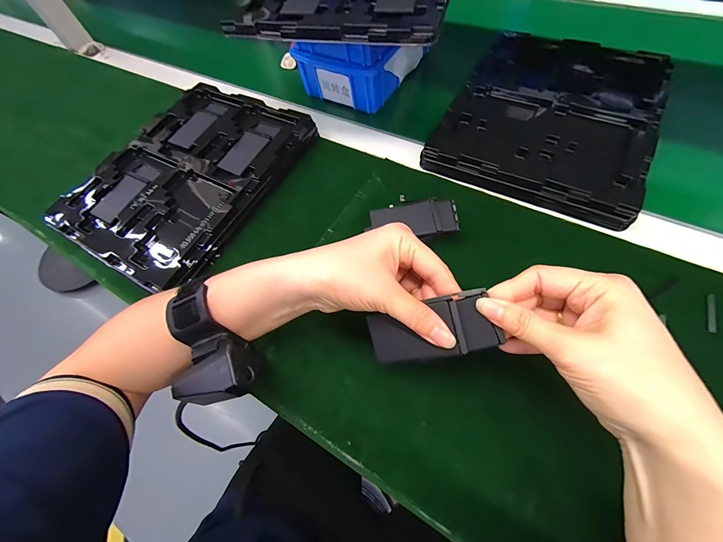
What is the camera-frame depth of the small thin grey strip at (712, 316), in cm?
25.7
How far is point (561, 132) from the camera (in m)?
0.345
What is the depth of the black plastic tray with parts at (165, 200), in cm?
37.4
